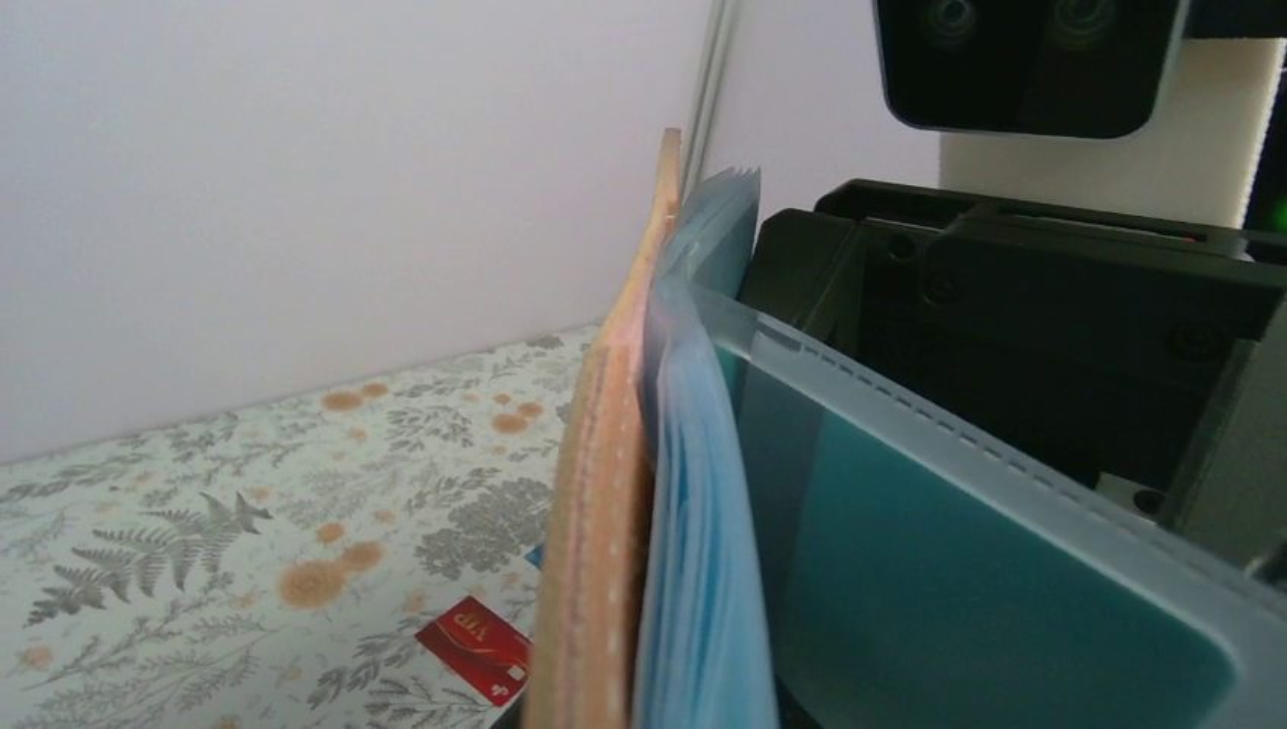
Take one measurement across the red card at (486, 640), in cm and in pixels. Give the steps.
Actual size ≈ 4.8 cm
Edges: (459, 673), (503, 620)
Apparent size = √((503 - 459)² + (673 - 620)²) = 69 px
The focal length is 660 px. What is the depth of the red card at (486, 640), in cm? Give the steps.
Distance = focal length · actual size / apparent size = 660 · 4.8 / 69 = 45.9 cm
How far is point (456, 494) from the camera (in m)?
0.606
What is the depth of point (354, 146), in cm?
63.9
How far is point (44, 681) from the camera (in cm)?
38.7
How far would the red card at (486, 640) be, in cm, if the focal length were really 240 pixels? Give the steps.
Distance = focal length · actual size / apparent size = 240 · 4.8 / 69 = 16.7 cm
